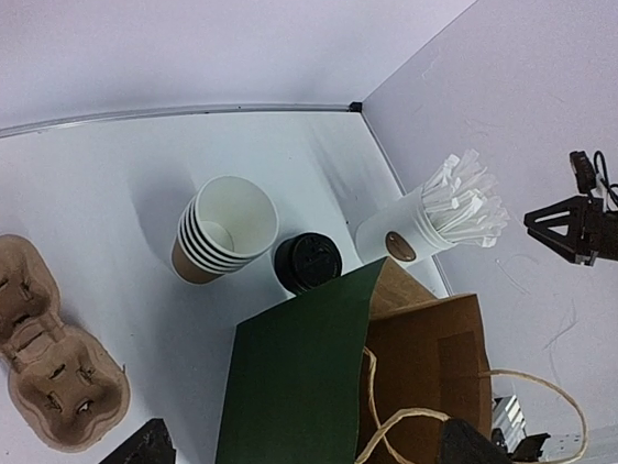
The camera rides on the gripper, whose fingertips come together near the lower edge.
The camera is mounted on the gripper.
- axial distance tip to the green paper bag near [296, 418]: 11.7 cm.
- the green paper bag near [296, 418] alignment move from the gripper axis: Left: 1.0 cm / down: 13.4 cm.
